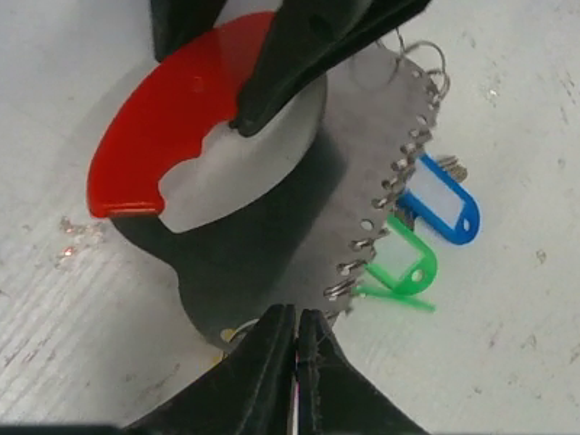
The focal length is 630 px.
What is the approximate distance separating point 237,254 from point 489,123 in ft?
0.476

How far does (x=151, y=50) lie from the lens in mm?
234

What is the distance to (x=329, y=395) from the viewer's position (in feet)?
0.292

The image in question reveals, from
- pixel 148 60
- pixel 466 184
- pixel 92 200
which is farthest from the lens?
pixel 466 184

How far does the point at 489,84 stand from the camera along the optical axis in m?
0.270

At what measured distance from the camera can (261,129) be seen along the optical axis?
214 mm

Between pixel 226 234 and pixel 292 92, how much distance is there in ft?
0.172

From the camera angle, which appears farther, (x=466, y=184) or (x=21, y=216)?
(x=466, y=184)

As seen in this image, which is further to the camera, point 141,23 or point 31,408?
point 141,23

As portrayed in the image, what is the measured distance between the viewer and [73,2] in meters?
0.229

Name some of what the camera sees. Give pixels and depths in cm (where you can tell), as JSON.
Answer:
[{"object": "green-tagged key", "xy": [402, 274], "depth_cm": 24.6}, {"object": "blue-tagged key", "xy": [441, 209], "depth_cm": 25.5}, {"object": "wire coil", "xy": [379, 205]}]

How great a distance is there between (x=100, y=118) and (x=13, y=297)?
6.8cm

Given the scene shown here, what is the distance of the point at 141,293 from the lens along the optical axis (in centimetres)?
22.1

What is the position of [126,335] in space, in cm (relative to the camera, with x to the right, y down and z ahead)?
(-5.6, 4.1, 21.8)

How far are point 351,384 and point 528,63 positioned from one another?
0.227 metres

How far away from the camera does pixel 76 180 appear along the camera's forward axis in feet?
0.724

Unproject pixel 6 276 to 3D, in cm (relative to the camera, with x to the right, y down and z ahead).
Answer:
(-9.4, 2.0, 21.1)

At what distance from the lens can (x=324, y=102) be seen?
20.7cm
